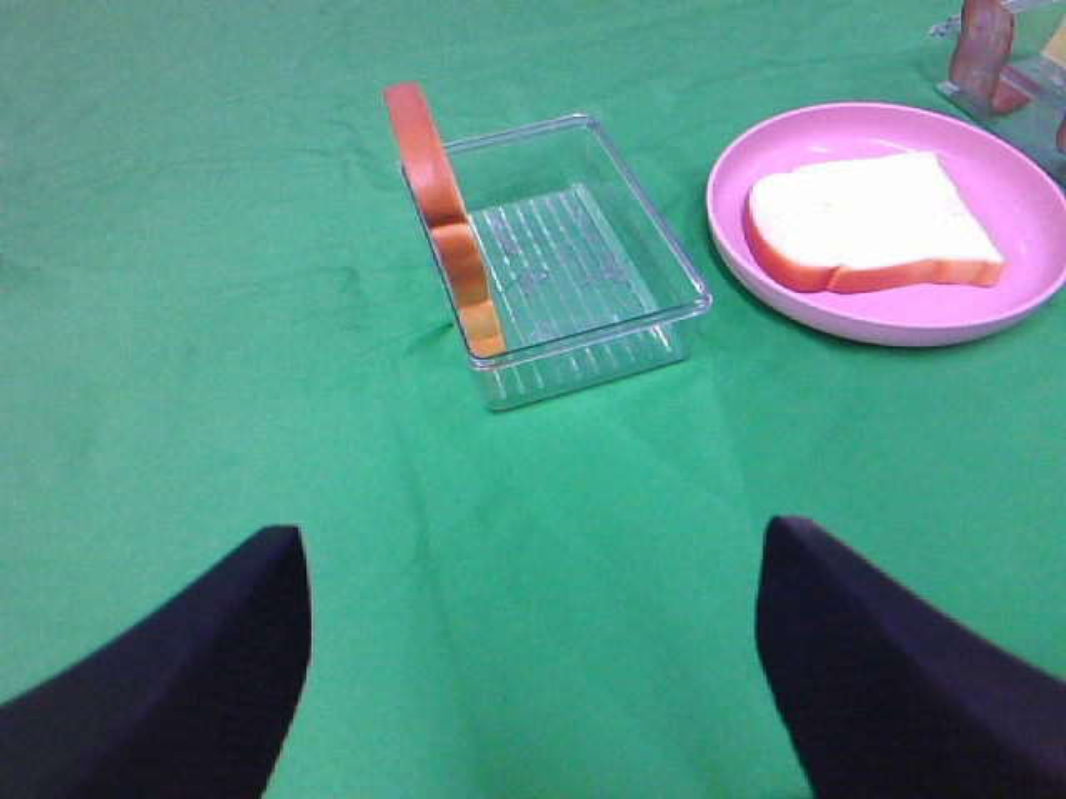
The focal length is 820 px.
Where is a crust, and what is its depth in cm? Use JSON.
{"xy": [793, 275], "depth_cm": 48.3}
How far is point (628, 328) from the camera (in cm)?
42.4
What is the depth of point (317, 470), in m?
0.428
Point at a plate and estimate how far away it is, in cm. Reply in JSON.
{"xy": [1016, 200], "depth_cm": 51.6}
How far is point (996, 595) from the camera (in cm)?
36.8
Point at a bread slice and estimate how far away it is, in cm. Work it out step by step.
Position in the image: (853, 225)
Edges: (745, 229), (973, 217)
Span in the image = sqrt((973 - 745)^2 + (229 - 217)^2) = 228 px
Actual span: about 13.3 cm
Depth = focal length * actual span / span in the image = 820 * 13.3 / 228 = 47.8 cm
